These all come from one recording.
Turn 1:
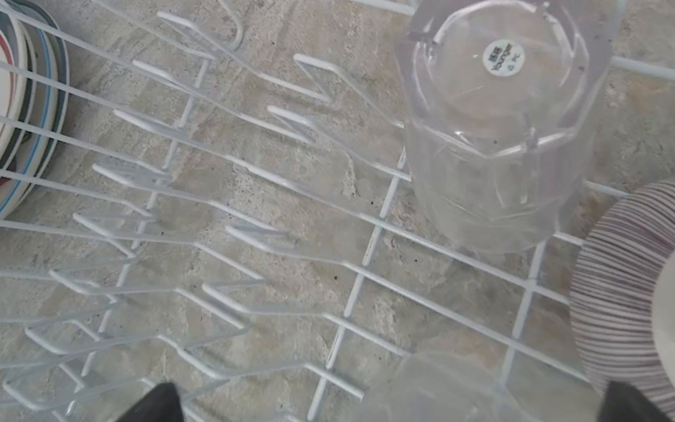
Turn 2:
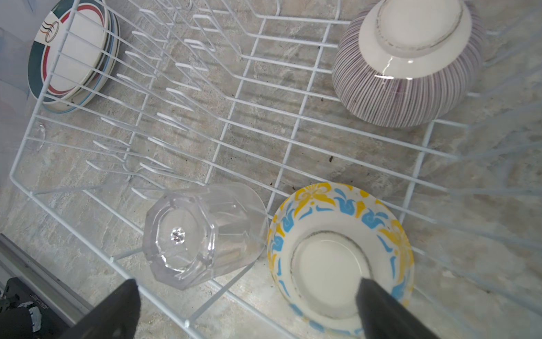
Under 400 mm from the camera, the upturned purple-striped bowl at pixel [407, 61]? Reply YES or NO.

YES

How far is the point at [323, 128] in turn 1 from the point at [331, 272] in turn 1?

81 mm

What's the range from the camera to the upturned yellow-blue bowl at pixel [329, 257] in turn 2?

167 mm

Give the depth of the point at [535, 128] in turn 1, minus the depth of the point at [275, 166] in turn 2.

-147 mm

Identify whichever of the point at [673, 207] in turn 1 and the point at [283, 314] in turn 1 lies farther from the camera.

the point at [283, 314] in turn 1

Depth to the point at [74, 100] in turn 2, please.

337 mm

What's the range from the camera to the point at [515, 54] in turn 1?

130 mm

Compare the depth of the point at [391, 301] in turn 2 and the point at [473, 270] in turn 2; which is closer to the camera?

the point at [391, 301] in turn 2

